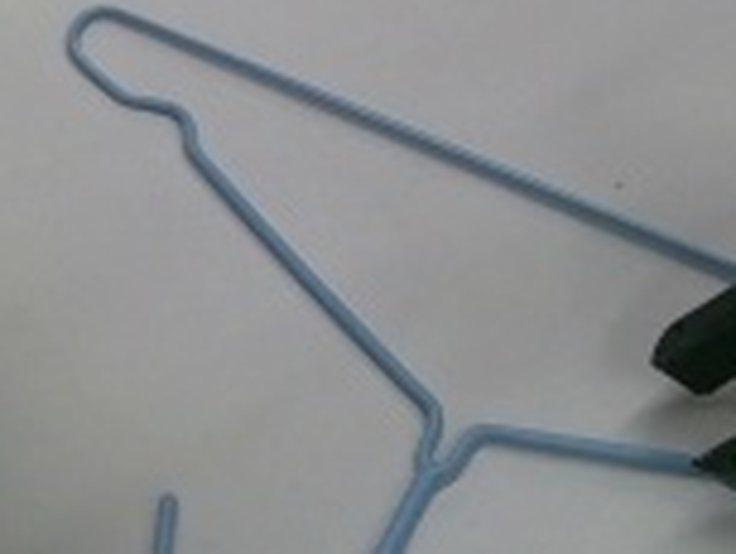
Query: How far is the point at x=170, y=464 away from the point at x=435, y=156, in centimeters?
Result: about 14.8 cm
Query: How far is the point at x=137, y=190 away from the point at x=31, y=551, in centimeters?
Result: about 12.6 cm
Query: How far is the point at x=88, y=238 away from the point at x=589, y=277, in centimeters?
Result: about 15.6 cm
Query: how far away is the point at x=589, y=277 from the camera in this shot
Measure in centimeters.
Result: about 33.6 cm
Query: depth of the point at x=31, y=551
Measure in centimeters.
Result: about 25.2 cm
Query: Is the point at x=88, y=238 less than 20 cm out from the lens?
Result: no
